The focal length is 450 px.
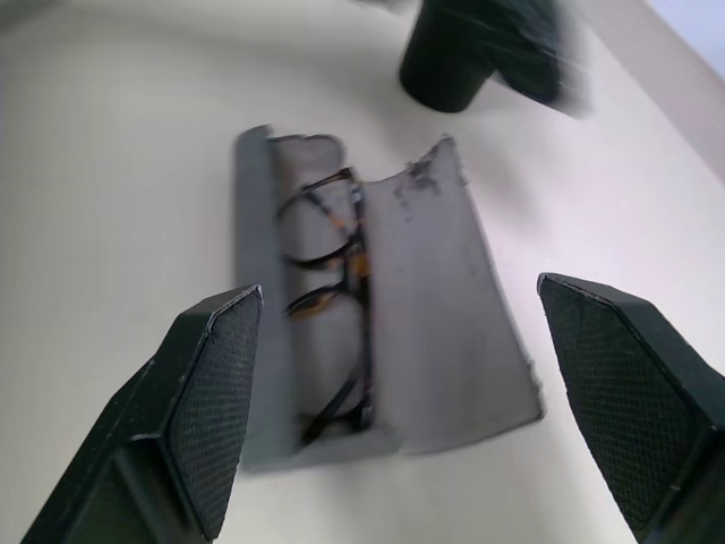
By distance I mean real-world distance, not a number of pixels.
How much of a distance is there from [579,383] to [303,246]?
0.14m

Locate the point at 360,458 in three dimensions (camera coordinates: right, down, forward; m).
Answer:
(0.002, 0.070, 0.168)

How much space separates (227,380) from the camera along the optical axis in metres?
0.08

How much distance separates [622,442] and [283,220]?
0.552 ft

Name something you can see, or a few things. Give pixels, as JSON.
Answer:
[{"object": "glasses", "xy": [333, 307]}, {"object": "open grey case", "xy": [436, 307]}]

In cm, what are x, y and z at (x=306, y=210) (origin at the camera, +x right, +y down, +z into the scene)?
(-2.5, -3.0, 21.9)

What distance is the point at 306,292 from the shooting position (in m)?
0.20

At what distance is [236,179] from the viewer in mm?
225

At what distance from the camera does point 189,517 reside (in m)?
0.06

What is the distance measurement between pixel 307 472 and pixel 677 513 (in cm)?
12.2

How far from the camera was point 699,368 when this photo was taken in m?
0.06

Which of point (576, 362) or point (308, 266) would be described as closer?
point (576, 362)

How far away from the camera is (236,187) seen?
0.22 m

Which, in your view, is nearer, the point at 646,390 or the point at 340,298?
the point at 646,390

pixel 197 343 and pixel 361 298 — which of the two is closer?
pixel 197 343

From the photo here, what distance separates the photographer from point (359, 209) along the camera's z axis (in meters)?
0.23

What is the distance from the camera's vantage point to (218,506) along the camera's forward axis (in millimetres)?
71
